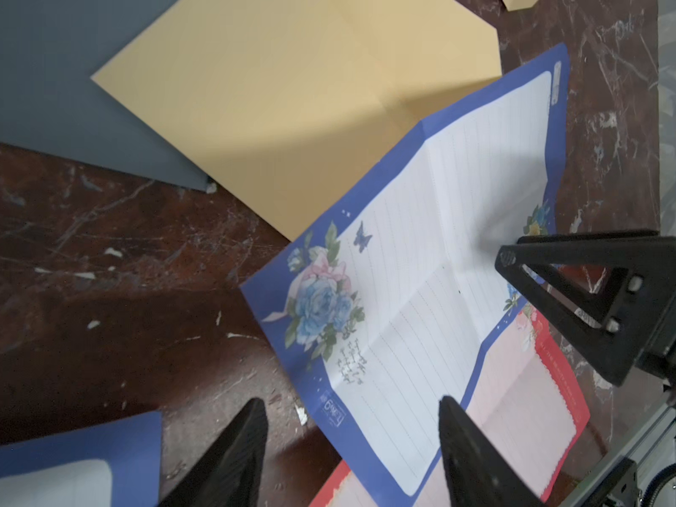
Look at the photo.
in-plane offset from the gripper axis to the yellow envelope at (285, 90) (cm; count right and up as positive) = -3.3, 9.1
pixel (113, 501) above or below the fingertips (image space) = below
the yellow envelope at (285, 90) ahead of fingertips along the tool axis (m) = 0.097
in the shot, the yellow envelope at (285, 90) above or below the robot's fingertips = above
